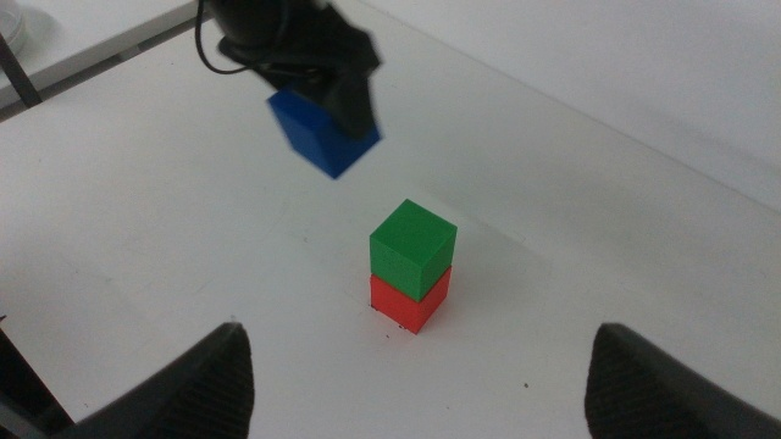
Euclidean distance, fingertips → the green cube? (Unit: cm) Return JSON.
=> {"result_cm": 29.6}
